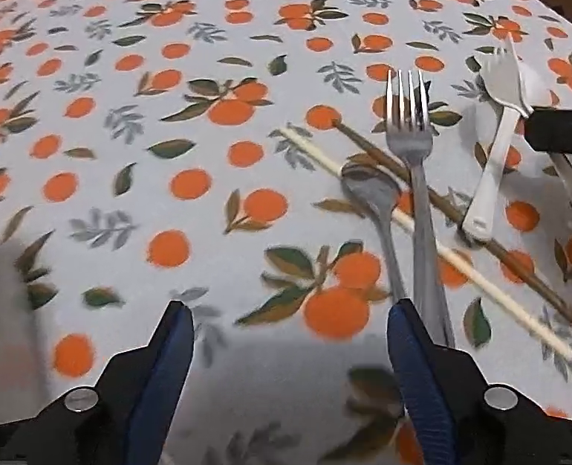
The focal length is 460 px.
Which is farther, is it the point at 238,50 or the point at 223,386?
the point at 238,50

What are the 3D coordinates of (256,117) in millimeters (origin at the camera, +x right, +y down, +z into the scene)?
(-17, -68, 264)

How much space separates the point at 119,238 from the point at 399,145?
158 mm

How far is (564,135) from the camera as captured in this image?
162mm

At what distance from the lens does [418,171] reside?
23.2 cm

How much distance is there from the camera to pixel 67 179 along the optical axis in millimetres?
240

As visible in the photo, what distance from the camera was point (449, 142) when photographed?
0.822 feet

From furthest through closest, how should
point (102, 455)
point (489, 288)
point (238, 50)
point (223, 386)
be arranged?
point (238, 50) → point (489, 288) → point (223, 386) → point (102, 455)

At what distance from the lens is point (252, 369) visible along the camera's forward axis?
0.591 ft

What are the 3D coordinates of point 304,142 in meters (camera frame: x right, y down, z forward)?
(0.011, -0.050, 0.252)

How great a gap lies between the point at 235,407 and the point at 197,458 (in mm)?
26

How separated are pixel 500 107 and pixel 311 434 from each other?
0.230 m

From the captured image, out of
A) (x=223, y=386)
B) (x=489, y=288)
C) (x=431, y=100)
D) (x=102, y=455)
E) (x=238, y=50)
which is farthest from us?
(x=238, y=50)

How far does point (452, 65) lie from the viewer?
0.970 ft

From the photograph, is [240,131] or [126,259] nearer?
[126,259]

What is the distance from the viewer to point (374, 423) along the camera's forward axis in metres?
0.166

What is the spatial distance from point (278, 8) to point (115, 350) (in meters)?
0.291

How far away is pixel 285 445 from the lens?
0.162m

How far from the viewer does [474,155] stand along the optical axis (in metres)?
0.245

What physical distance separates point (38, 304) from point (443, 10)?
1.220 ft

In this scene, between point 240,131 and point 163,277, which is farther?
point 240,131

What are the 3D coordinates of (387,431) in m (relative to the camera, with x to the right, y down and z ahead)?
(0.039, 0.078, 0.163)
